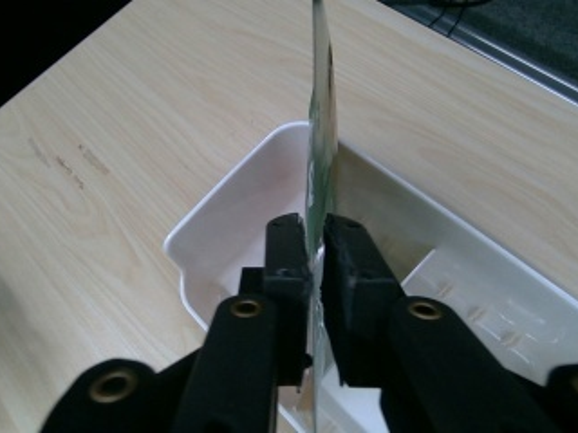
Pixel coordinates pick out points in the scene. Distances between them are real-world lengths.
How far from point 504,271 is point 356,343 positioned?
17.6 cm

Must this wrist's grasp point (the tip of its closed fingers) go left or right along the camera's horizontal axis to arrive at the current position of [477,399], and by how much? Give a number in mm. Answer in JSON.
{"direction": "right", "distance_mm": 20}

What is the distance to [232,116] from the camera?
0.369m

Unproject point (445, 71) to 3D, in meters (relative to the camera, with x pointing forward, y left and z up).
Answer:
(0.359, -0.141, 0.131)

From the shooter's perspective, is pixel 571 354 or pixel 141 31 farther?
pixel 141 31

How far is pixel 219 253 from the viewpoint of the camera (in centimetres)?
28.6

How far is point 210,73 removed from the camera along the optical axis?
391 mm

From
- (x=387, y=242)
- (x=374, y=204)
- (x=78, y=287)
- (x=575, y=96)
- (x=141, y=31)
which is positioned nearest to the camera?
(x=374, y=204)

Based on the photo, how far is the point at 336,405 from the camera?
0.269 m

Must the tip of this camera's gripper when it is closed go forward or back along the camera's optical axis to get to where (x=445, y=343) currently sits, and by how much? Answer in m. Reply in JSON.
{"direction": "back", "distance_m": 0.052}

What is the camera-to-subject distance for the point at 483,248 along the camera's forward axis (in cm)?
21.5

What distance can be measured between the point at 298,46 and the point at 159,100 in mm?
149

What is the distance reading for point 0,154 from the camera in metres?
0.388

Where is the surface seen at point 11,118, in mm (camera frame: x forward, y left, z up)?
(403, 295, 105)

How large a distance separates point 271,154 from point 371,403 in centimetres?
18.1

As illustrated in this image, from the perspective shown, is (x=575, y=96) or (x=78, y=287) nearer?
(x=78, y=287)

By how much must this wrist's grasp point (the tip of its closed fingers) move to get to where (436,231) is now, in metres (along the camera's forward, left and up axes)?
(0.127, -0.084, -0.003)

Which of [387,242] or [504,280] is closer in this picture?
[504,280]

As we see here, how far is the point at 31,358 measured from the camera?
12.15 inches

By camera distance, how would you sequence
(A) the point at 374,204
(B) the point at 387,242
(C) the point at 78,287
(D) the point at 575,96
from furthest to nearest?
(D) the point at 575,96, (C) the point at 78,287, (B) the point at 387,242, (A) the point at 374,204

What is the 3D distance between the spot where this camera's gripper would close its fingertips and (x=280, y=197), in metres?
0.193

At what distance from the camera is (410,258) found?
27.6 centimetres

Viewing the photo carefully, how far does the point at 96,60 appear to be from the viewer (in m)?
0.417

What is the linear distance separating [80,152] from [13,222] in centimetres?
9.0

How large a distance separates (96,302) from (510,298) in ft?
0.994

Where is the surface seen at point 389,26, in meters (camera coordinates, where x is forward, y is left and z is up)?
(0.385, -0.097, 0.186)

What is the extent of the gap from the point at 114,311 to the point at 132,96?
0.216 m
